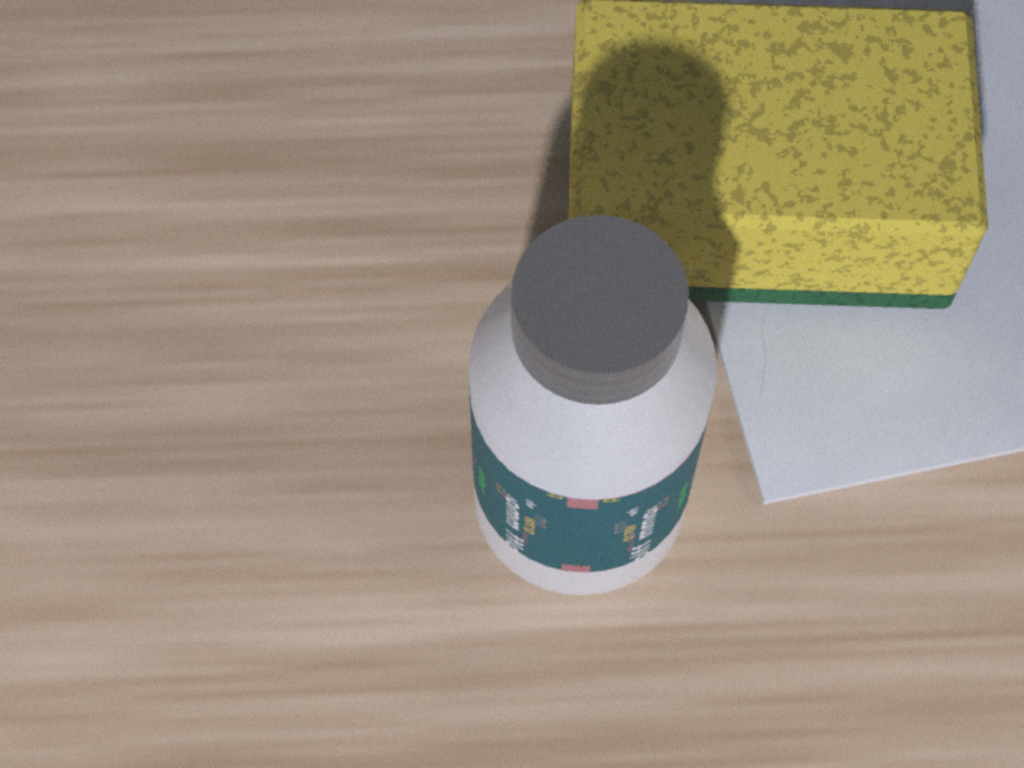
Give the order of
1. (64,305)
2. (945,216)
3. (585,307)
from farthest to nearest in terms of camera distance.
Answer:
(64,305) > (945,216) > (585,307)

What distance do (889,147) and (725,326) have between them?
5.4 cm

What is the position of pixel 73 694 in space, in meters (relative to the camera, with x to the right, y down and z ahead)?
(-0.090, 0.064, 0.387)

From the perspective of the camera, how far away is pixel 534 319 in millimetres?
317

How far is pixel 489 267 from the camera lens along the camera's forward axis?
0.428 meters

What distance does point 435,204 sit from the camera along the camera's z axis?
43.5 cm

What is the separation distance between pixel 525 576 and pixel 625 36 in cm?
11.8

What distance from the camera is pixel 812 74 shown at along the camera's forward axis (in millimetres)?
404

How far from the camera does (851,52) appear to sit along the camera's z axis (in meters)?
0.406

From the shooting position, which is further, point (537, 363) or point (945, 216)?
point (945, 216)

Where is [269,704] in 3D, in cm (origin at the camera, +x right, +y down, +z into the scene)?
(-5.0, 6.6, 38.7)

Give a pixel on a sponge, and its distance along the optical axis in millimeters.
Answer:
[785, 145], 396 millimeters

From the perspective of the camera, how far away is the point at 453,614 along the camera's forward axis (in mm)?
395

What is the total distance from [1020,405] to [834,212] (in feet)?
0.210

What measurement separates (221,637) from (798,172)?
15.4 cm

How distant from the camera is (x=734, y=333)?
0.419 m

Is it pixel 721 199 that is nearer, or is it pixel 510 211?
pixel 721 199

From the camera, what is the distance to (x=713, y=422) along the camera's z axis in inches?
16.25
